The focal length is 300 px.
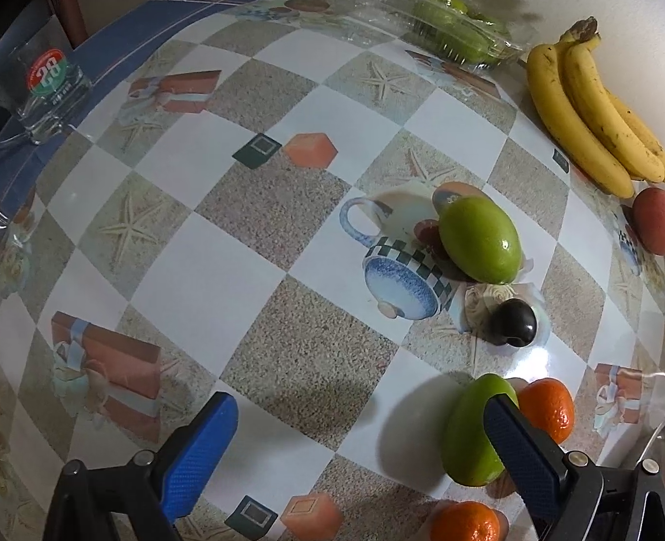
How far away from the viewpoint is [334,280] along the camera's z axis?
0.148 m

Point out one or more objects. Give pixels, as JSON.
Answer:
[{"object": "glass mug", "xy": [47, 90]}]

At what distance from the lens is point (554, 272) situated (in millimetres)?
160

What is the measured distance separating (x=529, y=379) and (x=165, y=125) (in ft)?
0.948

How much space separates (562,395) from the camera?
10.8 cm

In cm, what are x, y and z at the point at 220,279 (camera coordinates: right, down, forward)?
(-5.6, 0.3, 14.3)

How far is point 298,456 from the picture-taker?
0.121 m

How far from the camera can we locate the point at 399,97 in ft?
0.613

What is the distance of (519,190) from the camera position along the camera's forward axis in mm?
174

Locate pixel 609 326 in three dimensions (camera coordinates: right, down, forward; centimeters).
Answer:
(21.3, 3.6, 15.3)

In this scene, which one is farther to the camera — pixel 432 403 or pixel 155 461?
pixel 432 403

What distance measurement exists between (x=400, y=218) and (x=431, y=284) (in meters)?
0.040

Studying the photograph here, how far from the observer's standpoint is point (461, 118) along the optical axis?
188 mm

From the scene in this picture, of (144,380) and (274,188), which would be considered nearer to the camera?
(144,380)

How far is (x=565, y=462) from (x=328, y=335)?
0.113m

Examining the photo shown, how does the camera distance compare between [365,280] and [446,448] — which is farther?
[365,280]

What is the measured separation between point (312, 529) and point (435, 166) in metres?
0.219

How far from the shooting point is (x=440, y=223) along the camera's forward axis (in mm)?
142
